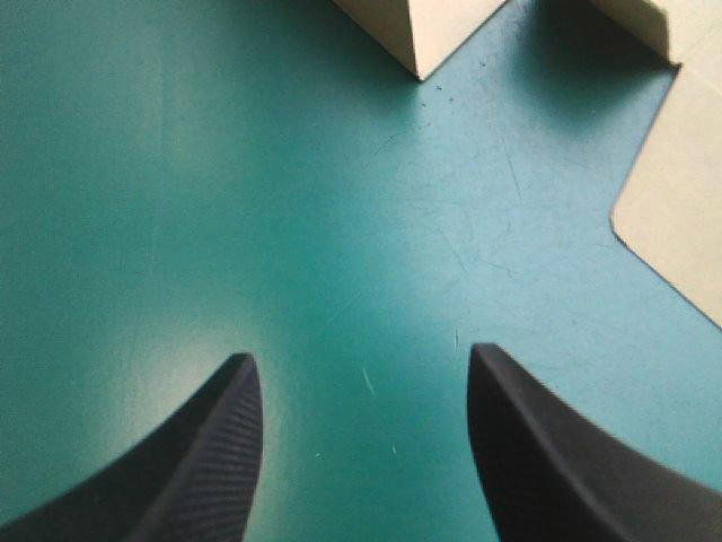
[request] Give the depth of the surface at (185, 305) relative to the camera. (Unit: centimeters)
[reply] Close to 33.6 centimeters.
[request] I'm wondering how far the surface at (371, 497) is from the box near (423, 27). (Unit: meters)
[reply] About 0.253 meters apart.
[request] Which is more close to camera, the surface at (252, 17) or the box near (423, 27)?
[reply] It's the box near (423, 27).
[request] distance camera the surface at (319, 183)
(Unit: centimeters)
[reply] Maybe 33.8 centimeters.
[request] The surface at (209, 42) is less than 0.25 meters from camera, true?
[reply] No.
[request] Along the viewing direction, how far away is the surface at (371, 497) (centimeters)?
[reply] About 30.2 centimeters from the camera.
